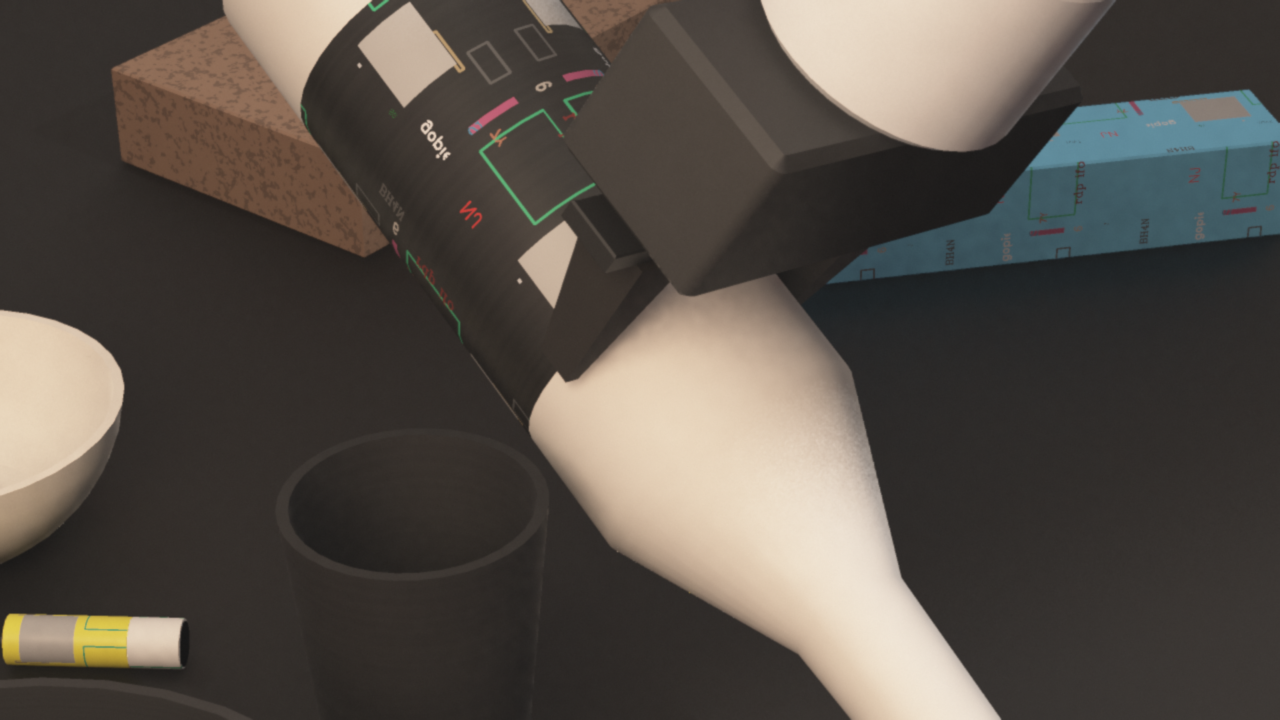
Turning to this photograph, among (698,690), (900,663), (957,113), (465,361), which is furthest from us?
(465,361)

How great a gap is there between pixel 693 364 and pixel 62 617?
0.700ft

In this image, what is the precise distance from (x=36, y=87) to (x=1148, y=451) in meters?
0.48

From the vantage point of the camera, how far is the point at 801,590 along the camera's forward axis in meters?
0.71

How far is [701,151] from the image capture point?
64.4 centimetres

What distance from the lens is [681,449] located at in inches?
27.73

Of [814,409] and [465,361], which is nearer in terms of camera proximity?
[814,409]

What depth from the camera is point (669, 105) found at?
2.124 feet

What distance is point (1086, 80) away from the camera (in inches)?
44.47

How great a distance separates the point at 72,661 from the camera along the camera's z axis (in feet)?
2.65

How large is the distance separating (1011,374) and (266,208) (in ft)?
0.91

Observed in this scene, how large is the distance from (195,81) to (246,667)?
0.30 metres

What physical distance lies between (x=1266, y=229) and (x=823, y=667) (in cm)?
37.3

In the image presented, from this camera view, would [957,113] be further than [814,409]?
No

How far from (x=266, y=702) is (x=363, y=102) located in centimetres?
17.1

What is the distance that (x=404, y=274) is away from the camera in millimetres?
1003

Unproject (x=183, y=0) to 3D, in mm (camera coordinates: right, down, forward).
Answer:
(-190, -149, 1205)

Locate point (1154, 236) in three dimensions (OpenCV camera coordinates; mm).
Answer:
(179, -43, 1010)

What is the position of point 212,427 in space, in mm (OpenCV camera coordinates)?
(-136, 21, 920)

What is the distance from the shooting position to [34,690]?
2.133ft

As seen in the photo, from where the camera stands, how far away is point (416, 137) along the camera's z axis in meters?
0.74

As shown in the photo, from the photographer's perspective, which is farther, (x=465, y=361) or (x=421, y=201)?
(x=465, y=361)

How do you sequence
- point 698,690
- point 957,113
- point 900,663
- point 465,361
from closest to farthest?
point 957,113 → point 900,663 → point 698,690 → point 465,361
